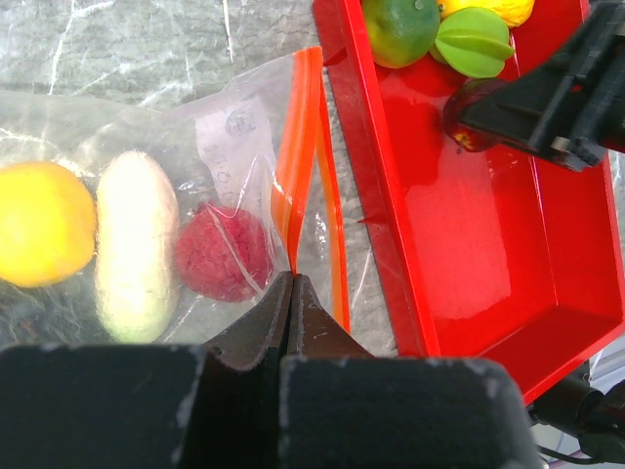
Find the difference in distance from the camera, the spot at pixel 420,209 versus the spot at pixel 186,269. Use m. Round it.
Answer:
The camera's distance to the spot at pixel 420,209 is greater than its distance to the spot at pixel 186,269 by 0.13 meters.
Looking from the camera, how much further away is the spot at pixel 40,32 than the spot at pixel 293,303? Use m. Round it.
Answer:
The spot at pixel 40,32 sits deeper in the scene than the spot at pixel 293,303, by 0.15 meters.
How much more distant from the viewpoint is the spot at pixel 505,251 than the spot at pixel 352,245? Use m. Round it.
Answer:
The depth of the spot at pixel 505,251 minus the depth of the spot at pixel 352,245 comes out to 0.09 meters.
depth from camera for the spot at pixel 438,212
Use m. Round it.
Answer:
The spot at pixel 438,212 appears at a camera distance of 0.41 meters.
